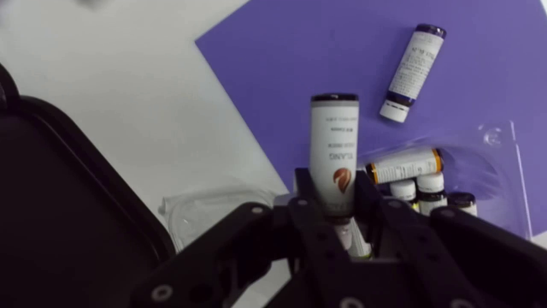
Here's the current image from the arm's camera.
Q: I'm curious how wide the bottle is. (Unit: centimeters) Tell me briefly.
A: I'd estimate 2.2 cm.
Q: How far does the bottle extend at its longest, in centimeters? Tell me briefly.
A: I'd say 5.8 cm.
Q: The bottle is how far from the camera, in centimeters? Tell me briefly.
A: The bottle sits about 14.5 cm away.
